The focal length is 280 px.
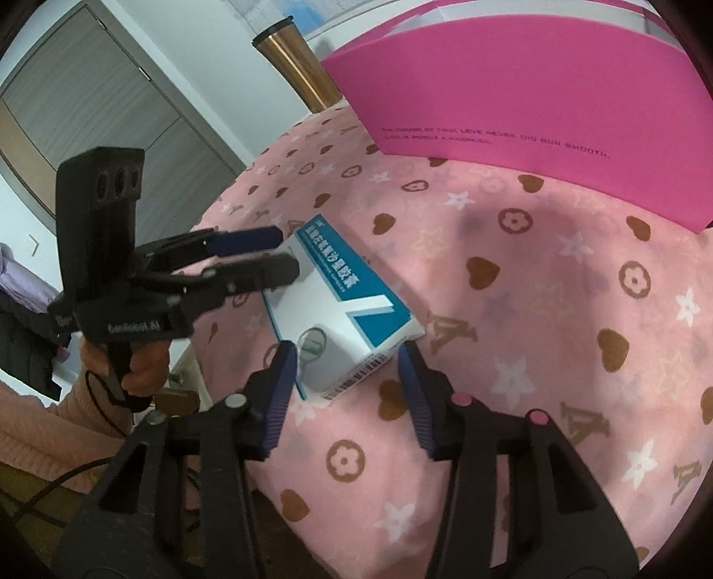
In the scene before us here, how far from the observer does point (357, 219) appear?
0.203 meters

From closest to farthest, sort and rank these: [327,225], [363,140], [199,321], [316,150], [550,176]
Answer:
[550,176]
[327,225]
[199,321]
[363,140]
[316,150]

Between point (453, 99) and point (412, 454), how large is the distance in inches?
7.16

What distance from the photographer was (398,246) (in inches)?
6.63

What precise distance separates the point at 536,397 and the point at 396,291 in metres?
0.092

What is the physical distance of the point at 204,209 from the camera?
4.031 ft

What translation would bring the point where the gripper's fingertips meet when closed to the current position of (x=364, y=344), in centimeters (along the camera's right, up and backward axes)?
(0.7, 0.8, 1.0)

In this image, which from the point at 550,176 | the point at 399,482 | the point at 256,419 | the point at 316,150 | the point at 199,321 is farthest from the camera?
the point at 316,150

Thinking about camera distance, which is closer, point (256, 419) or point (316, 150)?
point (256, 419)

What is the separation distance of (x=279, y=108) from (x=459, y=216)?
86.2 cm

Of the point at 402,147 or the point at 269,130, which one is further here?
the point at 269,130

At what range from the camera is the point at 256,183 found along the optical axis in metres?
0.362

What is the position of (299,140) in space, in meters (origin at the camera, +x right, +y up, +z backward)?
(-0.072, 0.216, -0.383)

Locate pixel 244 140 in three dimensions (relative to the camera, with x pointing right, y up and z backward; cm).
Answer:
(-49.8, 68.2, -116.6)

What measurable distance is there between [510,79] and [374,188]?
0.141m

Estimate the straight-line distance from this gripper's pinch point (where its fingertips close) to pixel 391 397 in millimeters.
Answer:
29

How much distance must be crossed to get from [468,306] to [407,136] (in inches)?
5.18

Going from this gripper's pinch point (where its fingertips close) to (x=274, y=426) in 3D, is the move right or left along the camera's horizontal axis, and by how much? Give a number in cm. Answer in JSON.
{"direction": "left", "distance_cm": 2.3}

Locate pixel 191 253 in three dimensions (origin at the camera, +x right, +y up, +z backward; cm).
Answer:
(-11.6, 1.9, -18.4)

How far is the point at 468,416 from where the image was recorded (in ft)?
0.215

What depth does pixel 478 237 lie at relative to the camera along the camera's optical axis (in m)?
0.142

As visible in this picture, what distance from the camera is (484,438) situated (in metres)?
0.056

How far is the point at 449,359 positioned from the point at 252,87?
3.254ft

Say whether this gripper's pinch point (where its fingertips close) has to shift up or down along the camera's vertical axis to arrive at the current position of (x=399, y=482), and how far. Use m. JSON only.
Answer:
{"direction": "down", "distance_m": 0.051}

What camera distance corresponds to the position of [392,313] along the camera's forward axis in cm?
12.2

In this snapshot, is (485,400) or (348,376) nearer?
(485,400)

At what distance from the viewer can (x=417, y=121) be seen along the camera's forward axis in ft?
0.521
